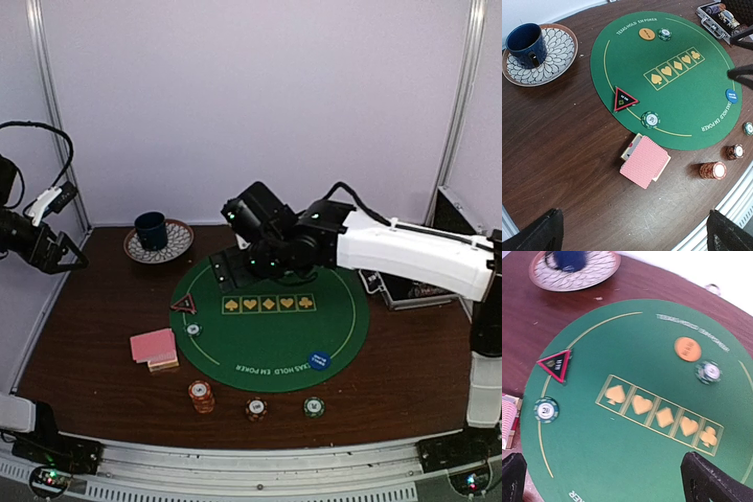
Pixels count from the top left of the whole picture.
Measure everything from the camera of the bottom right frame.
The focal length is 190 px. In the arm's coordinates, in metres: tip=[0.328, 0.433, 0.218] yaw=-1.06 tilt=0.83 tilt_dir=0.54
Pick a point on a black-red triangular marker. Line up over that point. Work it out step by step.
Black-red triangular marker: pixel (555, 365)
Spot straight below the gripper: (607, 453)
Gap right in the picture ≈ -0.085 m
Gap up in the picture ≈ 0.145 m
Picture right, in the arm's axes = (cos(yaw), sin(yaw)) = (cos(-1.06), sin(-1.06)) = (0.489, -0.872)
Picture up, in the arm's axes = (-sin(yaw), cos(yaw)) = (0.872, 0.489)
Move = gap right * picture right + gap up * picture up = -0.085 * (0.489, -0.872) + 0.145 * (0.872, 0.489) = (0.085, 0.145) m
Goal = tip + move = (0.328, 0.433) + (0.085, 0.145) = (0.413, 0.578) m
Length of the move = sqrt(0.085^2 + 0.145^2) = 0.168 m
Lined up to begin with (within 0.02 m)? 0.168 >= 0.02, so no
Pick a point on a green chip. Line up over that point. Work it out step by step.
Green chip: pixel (546, 410)
Spot straight below the gripper: (607, 453)
Gap right in the picture ≈ -0.098 m
Gap up in the picture ≈ 0.067 m
Picture right, in the arm's axes = (cos(yaw), sin(yaw)) = (cos(-1.06), sin(-1.06)) = (0.489, -0.872)
Picture up, in the arm's axes = (-sin(yaw), cos(yaw)) = (0.872, 0.489)
Move = gap right * picture right + gap up * picture up = -0.098 * (0.489, -0.872) + 0.067 * (0.872, 0.489) = (0.011, 0.118) m
Goal = tip + move = (0.328, 0.433) + (0.011, 0.118) = (0.339, 0.551) m
Length of the move = sqrt(0.011^2 + 0.118^2) = 0.119 m
Lined up to begin with (within 0.02 m)? 0.119 >= 0.02, so no
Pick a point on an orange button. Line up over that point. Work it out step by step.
Orange button: pixel (686, 347)
Spot straight below the gripper: (607, 453)
Gap right in the picture ≈ 0.154 m
Gap up in the picture ≈ 0.179 m
Picture right, in the arm's axes = (cos(yaw), sin(yaw)) = (cos(-1.06), sin(-1.06)) = (0.489, -0.872)
Picture up, in the arm's axes = (-sin(yaw), cos(yaw)) = (0.872, 0.489)
Move = gap right * picture right + gap up * picture up = 0.154 * (0.489, -0.872) + 0.179 * (0.872, 0.489) = (0.231, -0.047) m
Goal = tip + move = (0.328, 0.433) + (0.231, -0.047) = (0.559, 0.386) m
Length of the move = sqrt(0.231^2 + (-0.047)^2) = 0.236 m
Lined up to begin with (within 0.02 m)? 0.236 >= 0.02, so no
